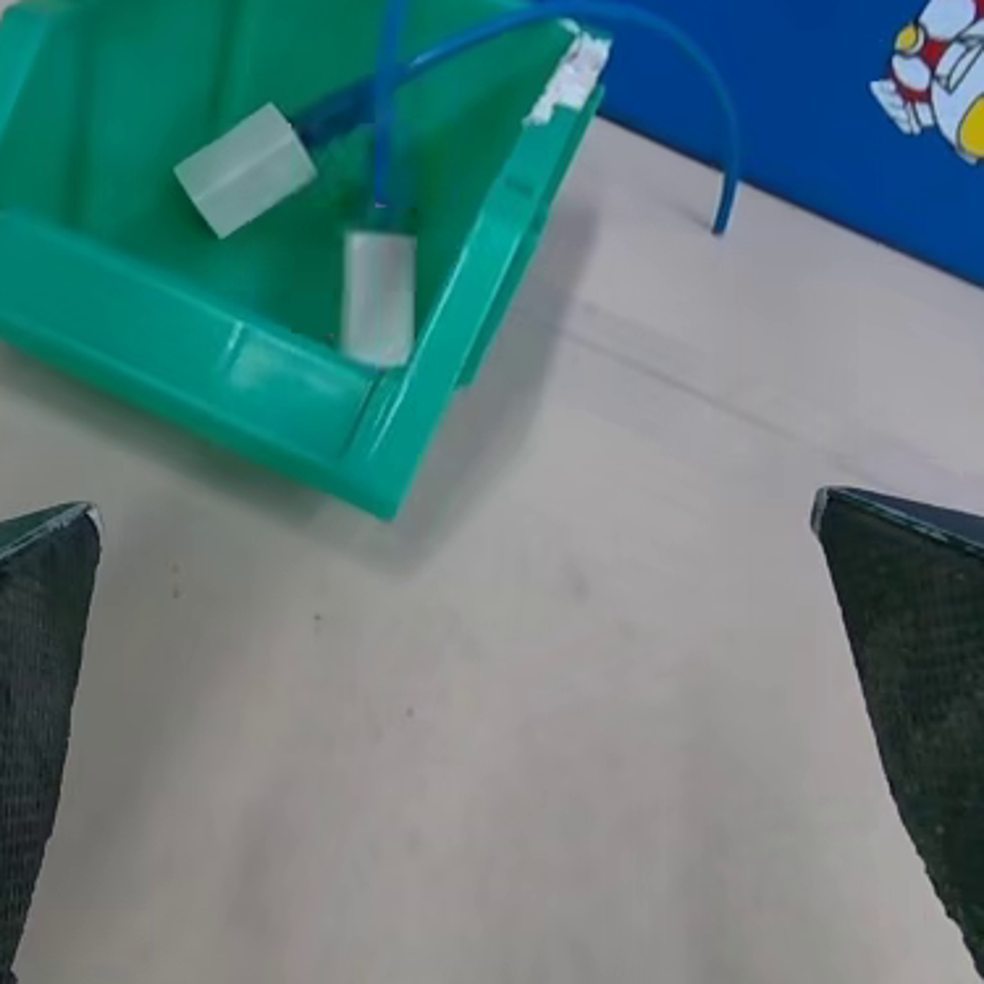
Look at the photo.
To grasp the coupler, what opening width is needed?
~0.8 inches

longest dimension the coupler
~1.2 inches

